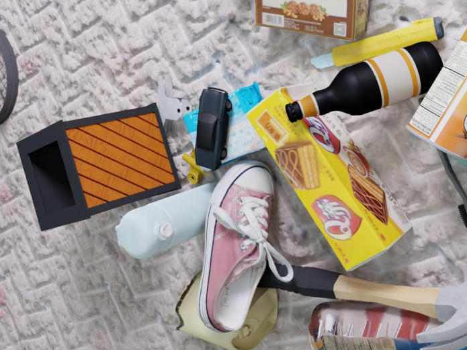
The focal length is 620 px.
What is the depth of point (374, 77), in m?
0.69
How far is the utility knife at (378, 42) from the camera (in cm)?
77.3
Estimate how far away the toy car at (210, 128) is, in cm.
83.9
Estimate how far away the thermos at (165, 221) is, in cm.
85.9
